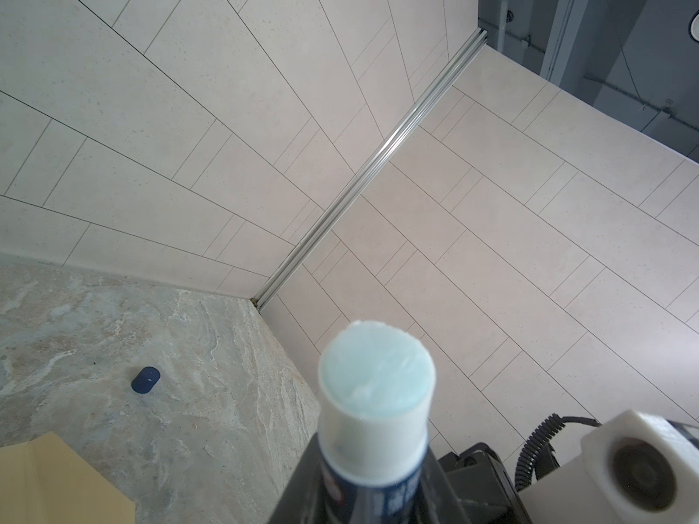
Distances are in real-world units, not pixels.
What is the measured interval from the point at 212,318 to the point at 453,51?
0.891m

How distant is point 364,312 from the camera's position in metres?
0.794

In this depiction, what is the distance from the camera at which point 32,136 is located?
0.407m

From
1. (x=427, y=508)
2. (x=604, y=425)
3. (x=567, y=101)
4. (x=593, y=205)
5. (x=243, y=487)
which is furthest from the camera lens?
(x=567, y=101)

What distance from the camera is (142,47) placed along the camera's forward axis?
1.386ft

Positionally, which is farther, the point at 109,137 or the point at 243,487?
the point at 109,137

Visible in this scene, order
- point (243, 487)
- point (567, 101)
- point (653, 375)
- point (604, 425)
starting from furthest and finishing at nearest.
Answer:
point (567, 101)
point (653, 375)
point (243, 487)
point (604, 425)

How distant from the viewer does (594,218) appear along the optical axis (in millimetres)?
638

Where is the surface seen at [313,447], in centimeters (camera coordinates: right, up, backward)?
(-1.0, -4.9, -8.0)

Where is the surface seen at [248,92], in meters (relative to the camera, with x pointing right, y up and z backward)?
(-0.177, 0.278, -0.543)

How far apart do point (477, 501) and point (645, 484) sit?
2.53 inches

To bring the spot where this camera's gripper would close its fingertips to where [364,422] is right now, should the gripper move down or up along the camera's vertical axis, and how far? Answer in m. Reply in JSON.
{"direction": "up", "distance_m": 0.028}

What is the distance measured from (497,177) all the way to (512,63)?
0.300m

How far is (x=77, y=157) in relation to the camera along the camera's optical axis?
449 mm

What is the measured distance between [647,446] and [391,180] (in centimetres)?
79.2

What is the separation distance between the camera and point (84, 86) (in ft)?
1.346

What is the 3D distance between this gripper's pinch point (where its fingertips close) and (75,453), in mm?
392

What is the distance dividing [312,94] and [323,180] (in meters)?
0.210

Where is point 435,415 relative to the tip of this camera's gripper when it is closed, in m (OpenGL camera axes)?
(0.203, -0.289, -0.581)

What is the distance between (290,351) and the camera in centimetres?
85.6

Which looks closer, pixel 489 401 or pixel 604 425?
pixel 604 425

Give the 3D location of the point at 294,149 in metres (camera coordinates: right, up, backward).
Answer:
(-0.122, 0.234, -0.678)

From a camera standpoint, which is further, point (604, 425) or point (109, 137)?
point (109, 137)

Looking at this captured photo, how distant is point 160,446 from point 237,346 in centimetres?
28.0

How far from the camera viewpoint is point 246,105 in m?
0.553

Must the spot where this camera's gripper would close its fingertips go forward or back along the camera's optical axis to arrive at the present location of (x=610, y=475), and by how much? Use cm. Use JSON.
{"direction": "forward", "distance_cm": 1.9}

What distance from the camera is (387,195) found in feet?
2.751
